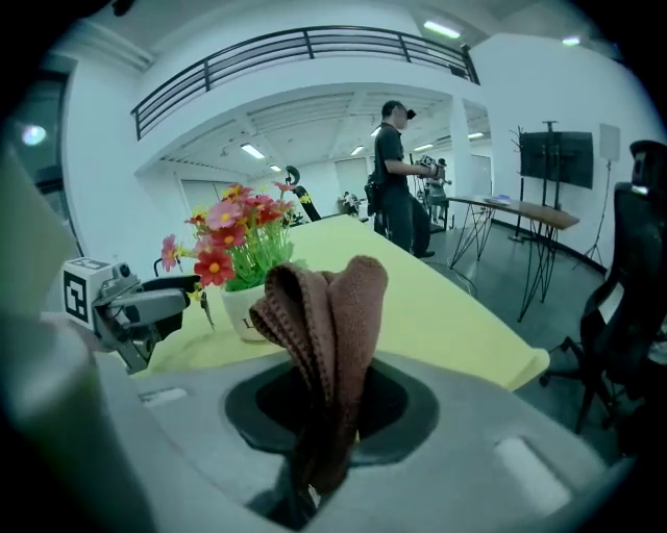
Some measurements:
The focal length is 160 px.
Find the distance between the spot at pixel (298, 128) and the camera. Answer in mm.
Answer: Looks like 2835 millimeters.
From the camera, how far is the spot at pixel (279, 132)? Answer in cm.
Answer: Its depth is about 281.1 centimeters.
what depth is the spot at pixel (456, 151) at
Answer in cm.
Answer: 195.3 centimeters.
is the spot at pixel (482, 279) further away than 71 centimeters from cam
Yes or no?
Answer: yes
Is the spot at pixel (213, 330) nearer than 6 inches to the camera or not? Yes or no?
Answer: no
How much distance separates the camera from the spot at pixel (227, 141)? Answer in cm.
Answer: About 239.3 centimeters from the camera.
